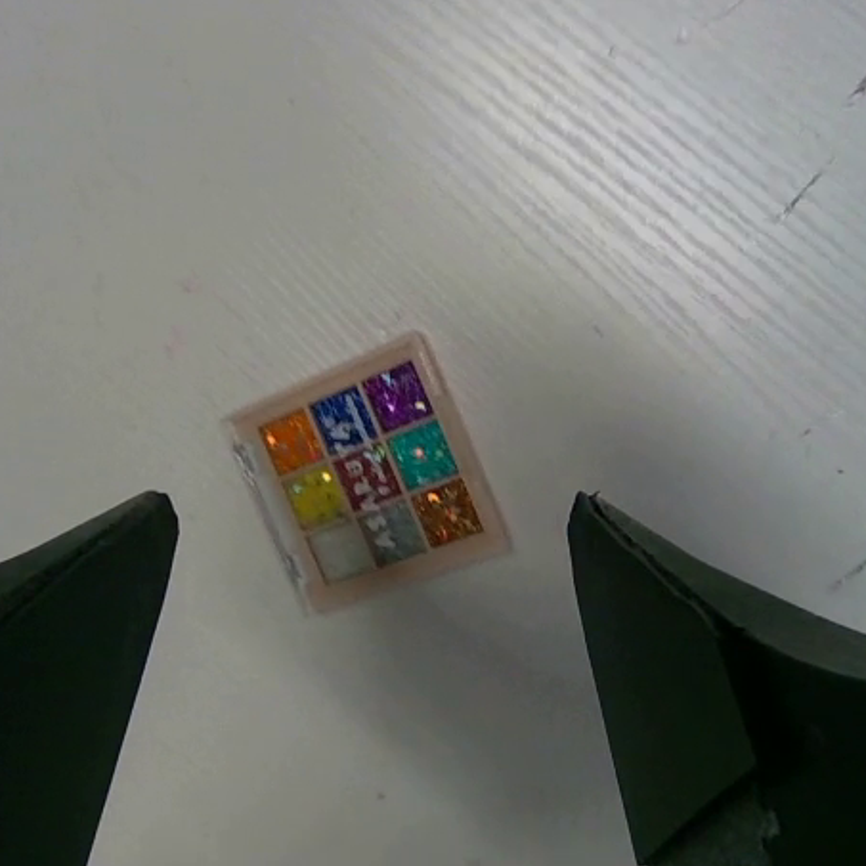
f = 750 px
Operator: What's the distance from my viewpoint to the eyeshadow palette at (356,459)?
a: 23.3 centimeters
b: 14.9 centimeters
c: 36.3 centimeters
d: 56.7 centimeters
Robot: a
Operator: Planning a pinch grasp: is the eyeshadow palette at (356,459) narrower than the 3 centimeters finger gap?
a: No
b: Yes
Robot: a
